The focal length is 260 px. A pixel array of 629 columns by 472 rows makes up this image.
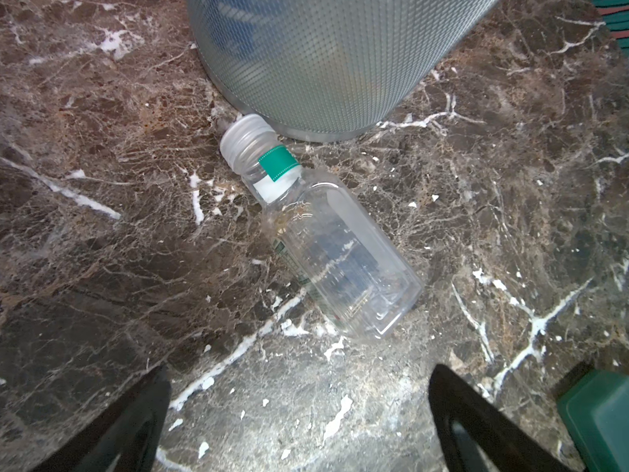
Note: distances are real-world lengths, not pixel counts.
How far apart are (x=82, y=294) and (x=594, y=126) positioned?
1.958 ft

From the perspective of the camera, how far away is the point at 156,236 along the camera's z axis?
0.19m

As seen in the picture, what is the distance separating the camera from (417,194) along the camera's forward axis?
266 millimetres

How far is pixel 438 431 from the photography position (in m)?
0.10

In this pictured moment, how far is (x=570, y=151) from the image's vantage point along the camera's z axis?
35.2cm

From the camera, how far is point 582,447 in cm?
25.2

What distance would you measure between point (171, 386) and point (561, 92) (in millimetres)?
546

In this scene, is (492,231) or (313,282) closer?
(313,282)

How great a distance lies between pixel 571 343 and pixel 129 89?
0.46m

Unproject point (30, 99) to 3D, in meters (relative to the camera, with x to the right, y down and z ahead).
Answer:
(-0.210, -0.095, 0.179)

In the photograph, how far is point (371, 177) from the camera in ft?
0.83

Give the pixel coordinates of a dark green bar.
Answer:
[617,424]

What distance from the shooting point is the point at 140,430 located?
77 millimetres

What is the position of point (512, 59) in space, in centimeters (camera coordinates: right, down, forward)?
(25.9, -21.7, 36.0)

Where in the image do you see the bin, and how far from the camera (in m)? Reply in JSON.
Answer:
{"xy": [336, 60], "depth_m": 0.158}

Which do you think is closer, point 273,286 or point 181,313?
point 181,313

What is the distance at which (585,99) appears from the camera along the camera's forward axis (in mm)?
388

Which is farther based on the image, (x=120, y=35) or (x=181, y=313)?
(x=120, y=35)

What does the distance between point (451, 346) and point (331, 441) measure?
0.412ft
